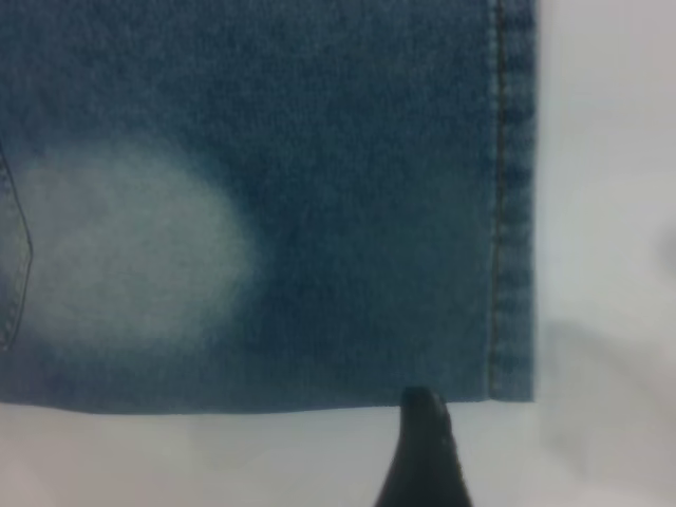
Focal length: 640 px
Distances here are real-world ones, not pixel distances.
- how far between the point at (361,203) and the point at (606,444)
A rough figure will do. Reply in plain English.
- roughly 13 cm
- Please report the distance between the lens and the point at (430,301). A rough figure will do. Reply in plain English.
- Depth: 26 cm.
- Which is nearer to us in this shot, the point at (35,286) or the point at (361,203)? Reply in plain English.
- That would be the point at (361,203).
- The point at (606,444) is how far from the camera? A rough figure will do. Reply in plain English.
- Approximately 24 cm.
